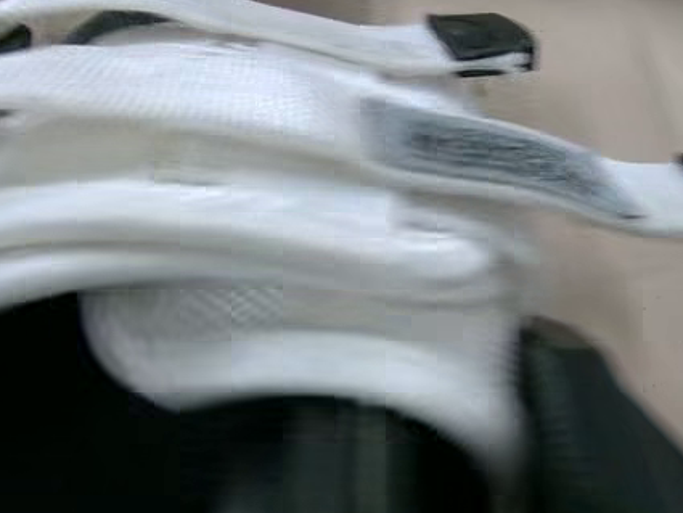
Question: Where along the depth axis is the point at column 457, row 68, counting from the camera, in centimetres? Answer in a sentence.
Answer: The camera is 10.1 cm from the point at column 457, row 68.

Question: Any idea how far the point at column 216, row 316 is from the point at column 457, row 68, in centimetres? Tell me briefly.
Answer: Roughly 5.9 cm.

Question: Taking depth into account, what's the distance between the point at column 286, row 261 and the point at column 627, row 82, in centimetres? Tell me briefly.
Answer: 19.1 cm or so.

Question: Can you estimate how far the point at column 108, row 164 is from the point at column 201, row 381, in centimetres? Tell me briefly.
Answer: Best guess: 2.6 cm.

